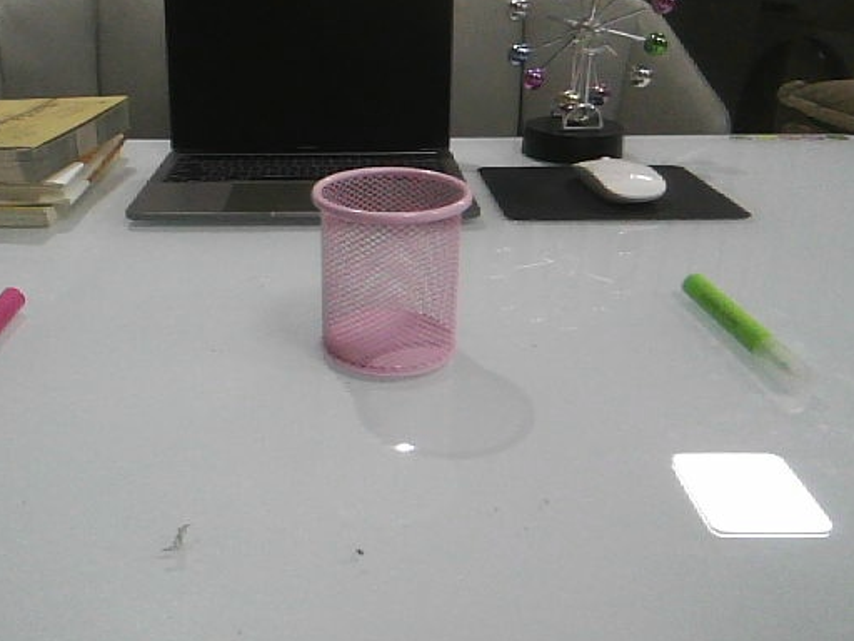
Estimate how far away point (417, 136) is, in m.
0.879
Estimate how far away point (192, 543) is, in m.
0.345
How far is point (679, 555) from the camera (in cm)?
33.6
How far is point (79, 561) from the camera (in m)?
0.336
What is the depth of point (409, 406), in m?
0.444
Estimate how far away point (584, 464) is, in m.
0.393
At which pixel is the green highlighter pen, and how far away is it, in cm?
(701, 291), 53.5 cm
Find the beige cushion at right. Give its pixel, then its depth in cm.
(808, 107), 164.3 cm
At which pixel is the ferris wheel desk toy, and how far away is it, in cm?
(576, 134), 86.8 cm
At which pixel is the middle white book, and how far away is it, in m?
(65, 186), 0.705 m
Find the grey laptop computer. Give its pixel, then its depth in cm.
(291, 70), 86.9 cm
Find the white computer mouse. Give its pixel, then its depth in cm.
(621, 179), 73.3 cm
